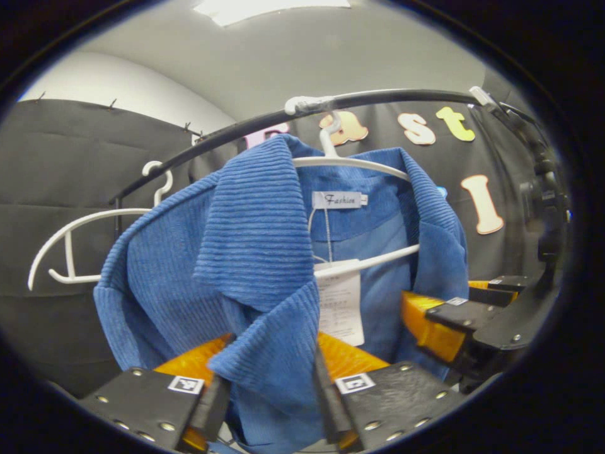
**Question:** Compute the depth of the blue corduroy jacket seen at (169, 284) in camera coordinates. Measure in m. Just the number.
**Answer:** 0.101

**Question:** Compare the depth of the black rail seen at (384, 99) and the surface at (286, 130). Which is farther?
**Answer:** surface at (286, 130)

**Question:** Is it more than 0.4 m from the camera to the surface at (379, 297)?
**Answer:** no

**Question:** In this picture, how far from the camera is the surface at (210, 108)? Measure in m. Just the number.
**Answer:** 1.981

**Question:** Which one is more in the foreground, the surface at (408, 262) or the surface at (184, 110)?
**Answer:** surface at (408, 262)

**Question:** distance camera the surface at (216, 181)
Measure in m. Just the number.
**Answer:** 0.126

